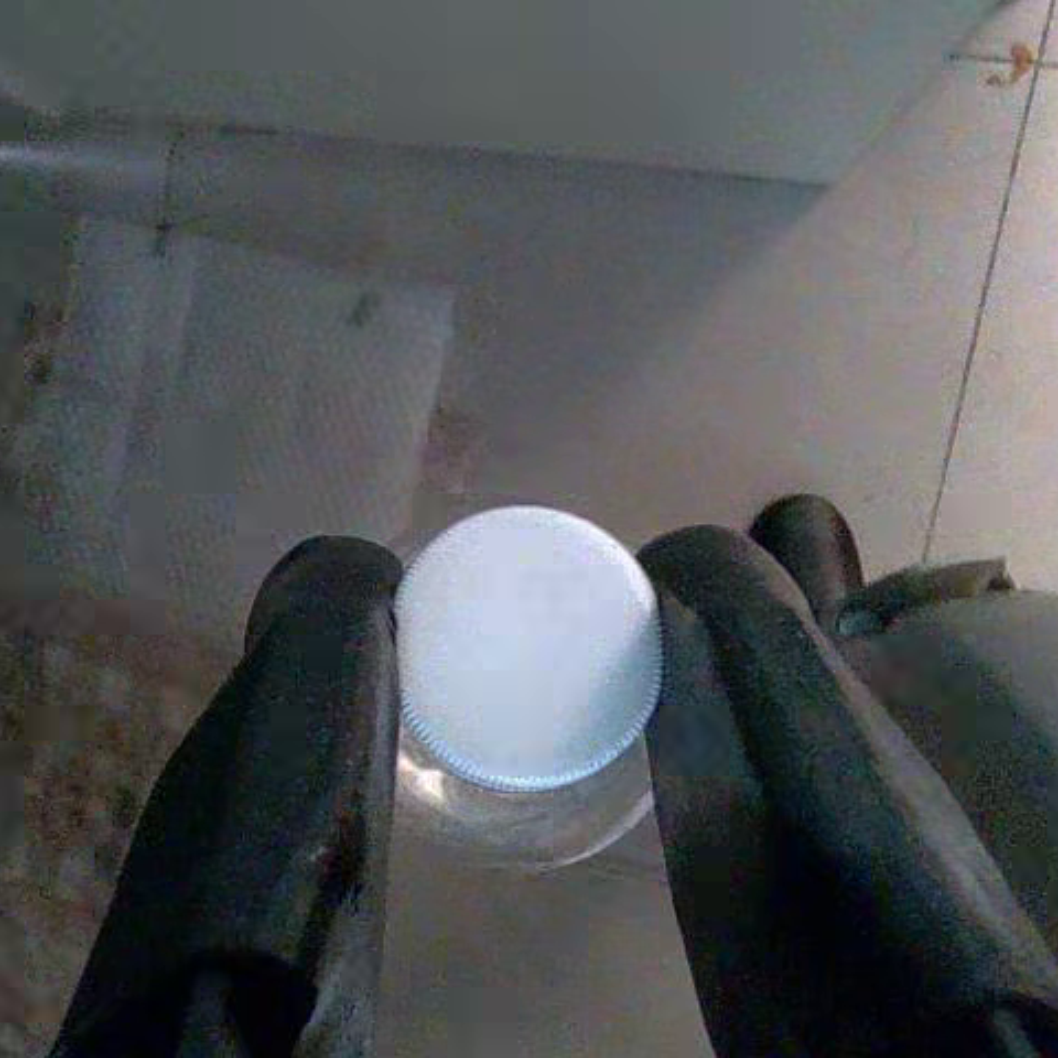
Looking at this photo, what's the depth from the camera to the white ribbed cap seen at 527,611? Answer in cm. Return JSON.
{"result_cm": 8.9}

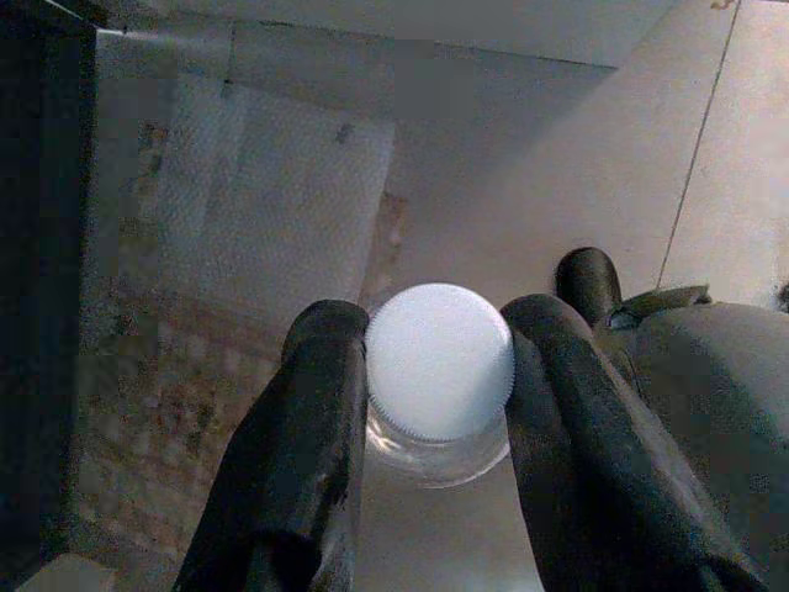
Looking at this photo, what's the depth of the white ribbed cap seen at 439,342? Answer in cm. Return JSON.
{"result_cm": 8.6}

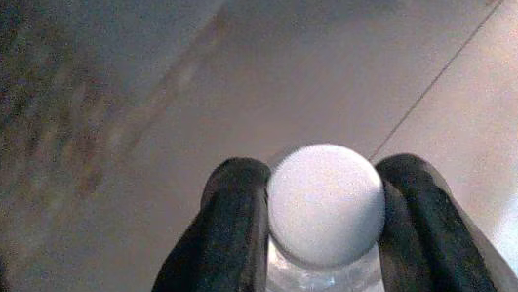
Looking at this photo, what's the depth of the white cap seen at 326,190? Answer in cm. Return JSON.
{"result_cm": 8.6}

